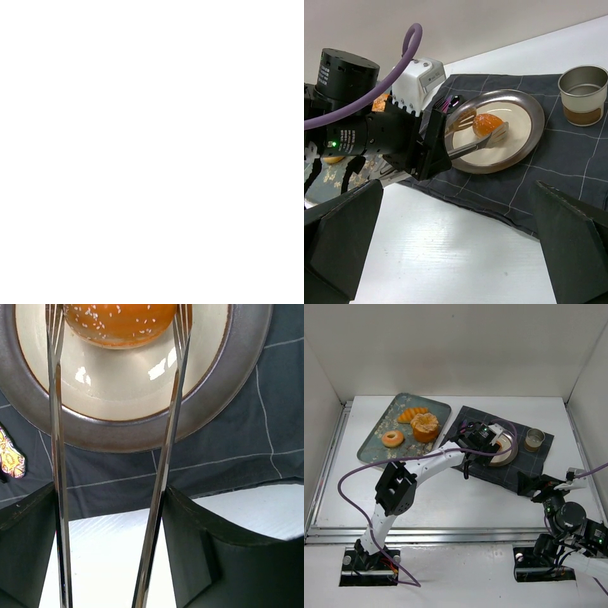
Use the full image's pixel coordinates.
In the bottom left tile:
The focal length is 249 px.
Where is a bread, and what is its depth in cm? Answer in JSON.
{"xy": [118, 323], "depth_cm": 15.7}
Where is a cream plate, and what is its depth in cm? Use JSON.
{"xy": [235, 386], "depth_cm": 18.2}
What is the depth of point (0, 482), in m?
0.24
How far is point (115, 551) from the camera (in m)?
0.25
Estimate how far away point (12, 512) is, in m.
0.10
